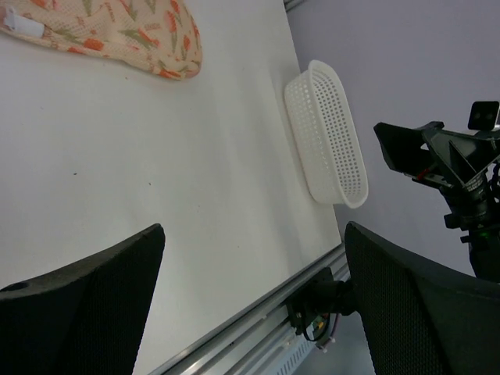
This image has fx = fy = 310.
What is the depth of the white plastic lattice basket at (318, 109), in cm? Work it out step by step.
Actual size: about 29.6 cm
Opposite edges: (307, 70), (343, 202)
Size in the image = sqrt((343 - 307)^2 + (202 - 70)^2) = 137 px
Depth = focal length * actual size / size in the image = 310 * 29.6 / 137 = 67.0 cm
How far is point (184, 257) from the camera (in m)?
0.398
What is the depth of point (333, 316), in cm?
69.6
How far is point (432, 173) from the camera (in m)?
0.411
